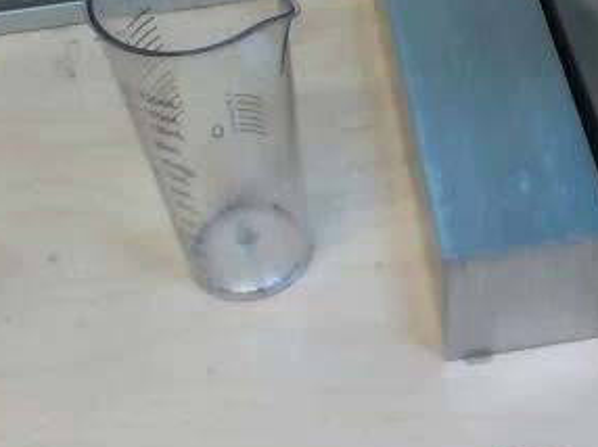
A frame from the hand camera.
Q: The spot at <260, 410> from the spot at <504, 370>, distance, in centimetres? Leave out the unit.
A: 7
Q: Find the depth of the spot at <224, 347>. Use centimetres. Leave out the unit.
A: 40
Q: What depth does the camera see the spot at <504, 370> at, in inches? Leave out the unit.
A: 15
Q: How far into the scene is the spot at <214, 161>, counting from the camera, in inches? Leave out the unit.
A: 14
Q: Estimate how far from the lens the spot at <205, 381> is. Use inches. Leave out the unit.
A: 16
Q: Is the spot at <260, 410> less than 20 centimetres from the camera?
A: No
